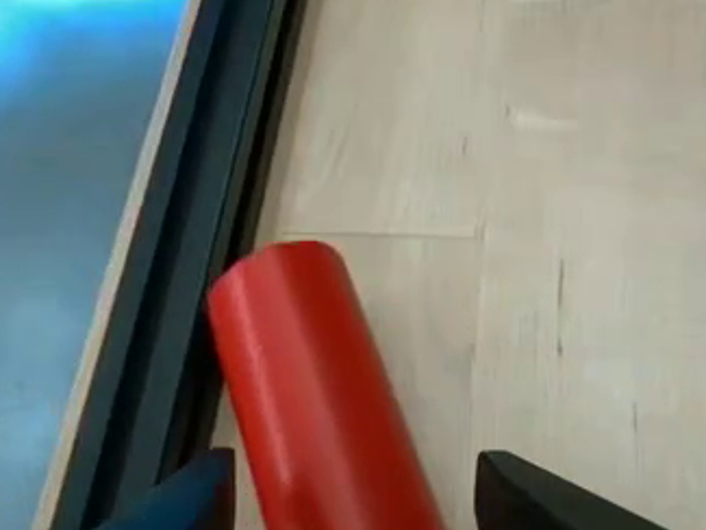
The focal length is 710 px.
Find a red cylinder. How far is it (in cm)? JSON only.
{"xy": [355, 526], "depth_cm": 11.1}
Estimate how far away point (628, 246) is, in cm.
13.9
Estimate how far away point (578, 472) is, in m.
0.127
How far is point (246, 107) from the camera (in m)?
0.161
